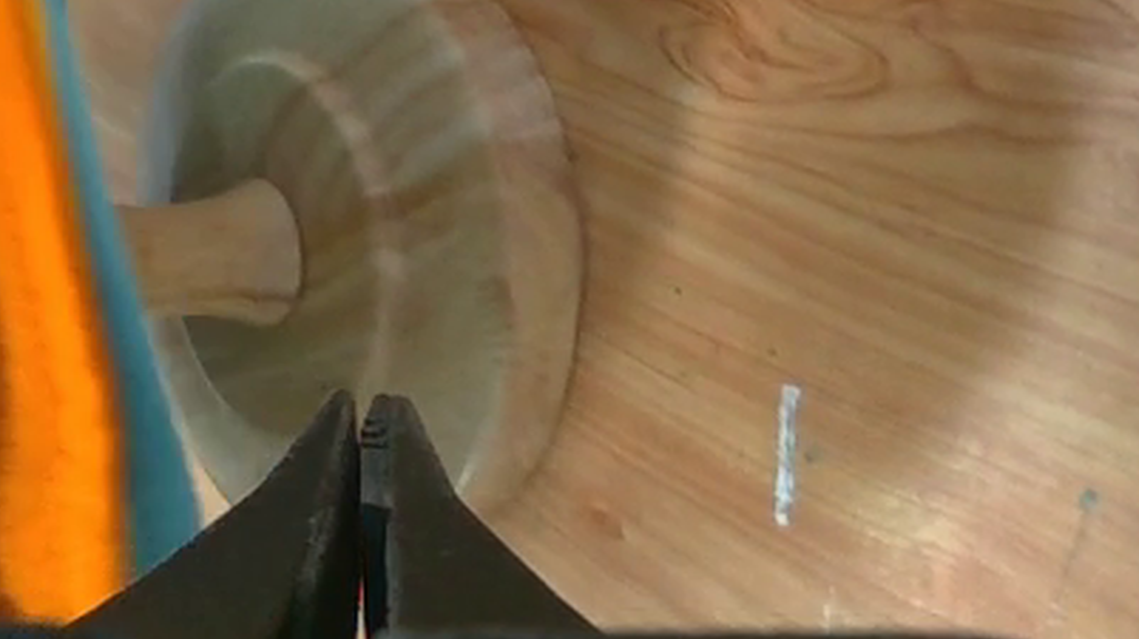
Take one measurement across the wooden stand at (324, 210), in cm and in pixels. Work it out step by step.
Actual span: about 9.5 cm
Edges: (149, 202), (578, 222)
Apparent span = sqrt((578 - 149)^2 + (222 - 202)^2) = 429 px
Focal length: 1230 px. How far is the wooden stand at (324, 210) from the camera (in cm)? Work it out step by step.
Distance from the camera = focal length * actual span / apparent span = 1230 * 9.5 / 429 = 27.2 cm
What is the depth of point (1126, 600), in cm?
17.6
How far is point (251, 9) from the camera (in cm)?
27.8
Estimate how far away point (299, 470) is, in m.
0.115
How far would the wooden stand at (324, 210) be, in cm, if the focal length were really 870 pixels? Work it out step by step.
Distance from the camera = focal length * actual span / apparent span = 870 * 9.5 / 429 = 19.3 cm
